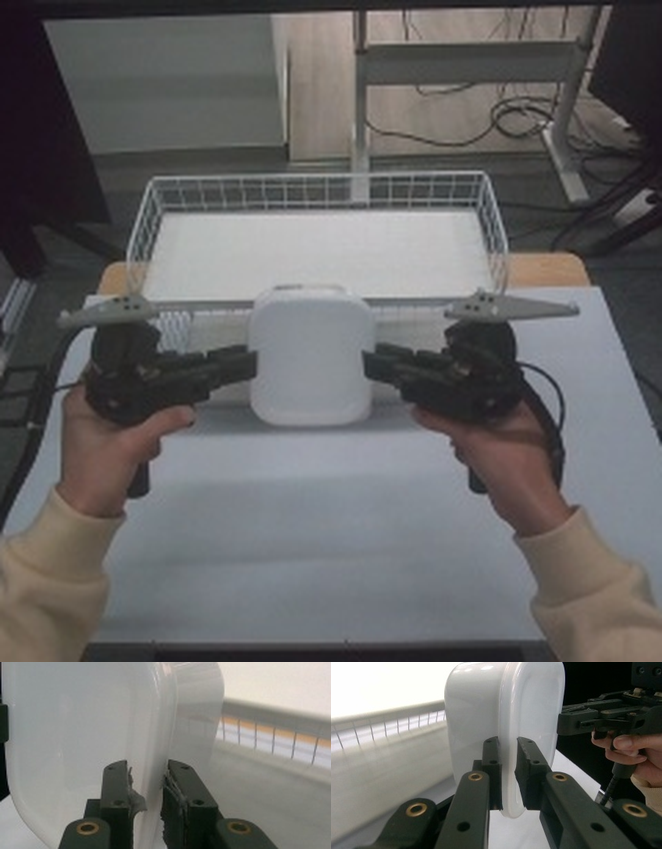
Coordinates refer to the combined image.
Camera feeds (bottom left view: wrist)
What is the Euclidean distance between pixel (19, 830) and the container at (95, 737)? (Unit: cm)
38.3 cm
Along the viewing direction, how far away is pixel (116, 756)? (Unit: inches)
4.8 in
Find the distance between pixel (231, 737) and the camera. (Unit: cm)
46.1 cm
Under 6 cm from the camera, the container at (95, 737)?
no
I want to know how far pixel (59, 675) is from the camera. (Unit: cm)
13.2 cm
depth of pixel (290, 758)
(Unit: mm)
406 mm
